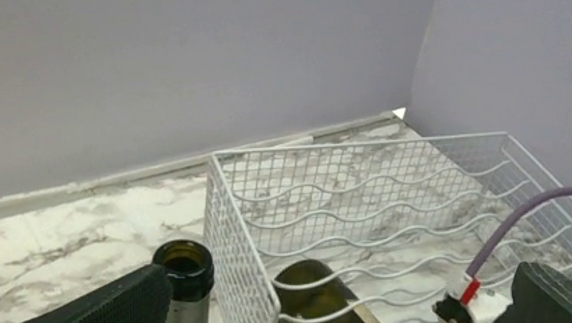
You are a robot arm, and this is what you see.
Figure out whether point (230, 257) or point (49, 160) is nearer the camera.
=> point (230, 257)
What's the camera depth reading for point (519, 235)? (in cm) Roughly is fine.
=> around 80 cm
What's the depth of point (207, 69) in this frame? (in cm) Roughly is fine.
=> around 79 cm
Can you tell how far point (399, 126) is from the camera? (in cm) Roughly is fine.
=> around 100 cm
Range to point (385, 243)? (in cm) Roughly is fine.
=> around 75 cm
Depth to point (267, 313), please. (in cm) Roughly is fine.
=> around 48 cm
